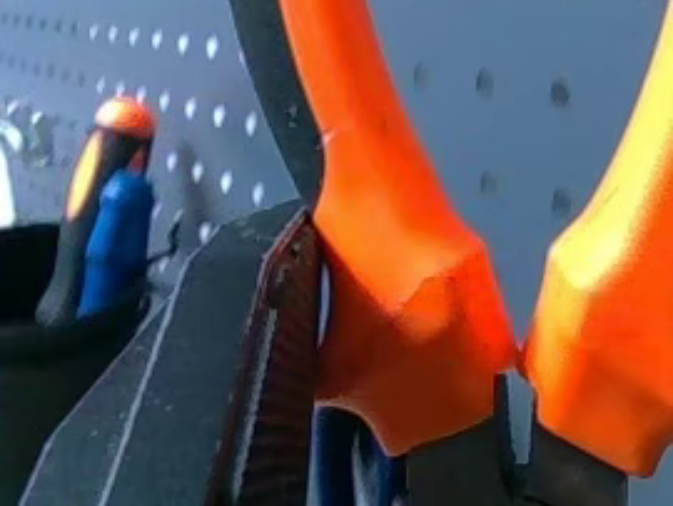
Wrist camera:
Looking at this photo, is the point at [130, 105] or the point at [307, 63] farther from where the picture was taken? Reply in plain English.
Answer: Of the point at [130, 105] and the point at [307, 63], the more remote from the camera is the point at [130, 105].
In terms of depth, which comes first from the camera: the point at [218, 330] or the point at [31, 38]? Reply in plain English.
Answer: Of the two, the point at [218, 330] and the point at [31, 38], the one nearest the camera is the point at [218, 330].
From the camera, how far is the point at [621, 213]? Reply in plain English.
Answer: The point at [621, 213] is at a depth of 8.5cm.
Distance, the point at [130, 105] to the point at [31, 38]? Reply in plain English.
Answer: The distance of the point at [130, 105] from the point at [31, 38] is about 25.4cm.
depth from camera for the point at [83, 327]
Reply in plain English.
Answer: Judging by eye, the point at [83, 327] is 35.9cm from the camera.
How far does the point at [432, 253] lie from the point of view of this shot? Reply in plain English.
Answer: The depth of the point at [432, 253] is 9.0cm.
